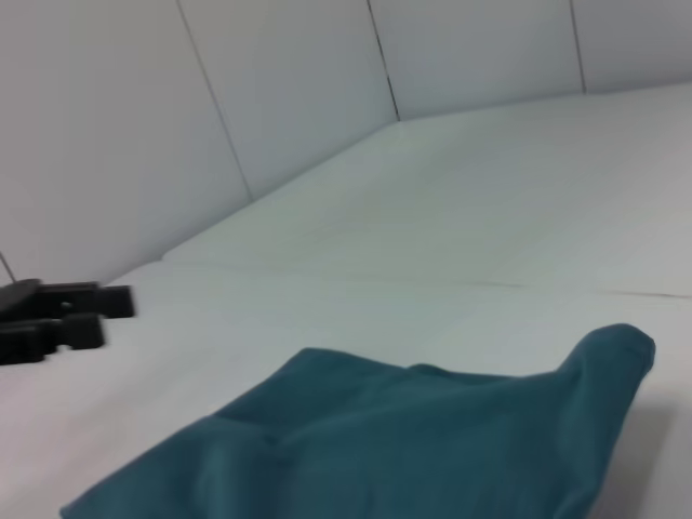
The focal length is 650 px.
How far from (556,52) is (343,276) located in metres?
0.600

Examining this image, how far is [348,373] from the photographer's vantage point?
491mm

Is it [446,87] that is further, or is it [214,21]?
[446,87]

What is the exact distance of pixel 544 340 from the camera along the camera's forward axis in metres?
0.449

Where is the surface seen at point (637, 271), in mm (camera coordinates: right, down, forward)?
(213, 8, 493)

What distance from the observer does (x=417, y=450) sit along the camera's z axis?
1.238 ft

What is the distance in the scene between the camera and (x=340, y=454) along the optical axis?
39.7 cm

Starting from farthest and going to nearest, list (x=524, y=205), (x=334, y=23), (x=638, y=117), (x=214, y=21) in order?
1. (x=334, y=23)
2. (x=214, y=21)
3. (x=638, y=117)
4. (x=524, y=205)

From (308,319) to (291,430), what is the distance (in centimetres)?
17.4

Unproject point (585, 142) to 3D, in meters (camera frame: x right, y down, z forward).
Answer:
(0.291, -0.149, 0.822)

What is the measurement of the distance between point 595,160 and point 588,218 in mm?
167

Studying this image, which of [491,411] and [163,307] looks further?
[163,307]

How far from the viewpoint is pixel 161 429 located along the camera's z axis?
503mm

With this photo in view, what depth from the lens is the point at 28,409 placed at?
616mm

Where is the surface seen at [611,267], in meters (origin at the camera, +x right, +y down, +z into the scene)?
(0.201, 0.005, 0.512)

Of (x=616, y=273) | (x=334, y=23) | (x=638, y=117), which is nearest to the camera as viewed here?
(x=616, y=273)

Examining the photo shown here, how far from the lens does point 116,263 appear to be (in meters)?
0.945

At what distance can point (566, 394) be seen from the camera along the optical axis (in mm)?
380

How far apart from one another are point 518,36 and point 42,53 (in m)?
0.710

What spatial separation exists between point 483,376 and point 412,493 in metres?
0.107

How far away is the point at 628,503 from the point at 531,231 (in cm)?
34.9

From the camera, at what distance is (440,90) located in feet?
4.012

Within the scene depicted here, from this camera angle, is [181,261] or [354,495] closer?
[354,495]
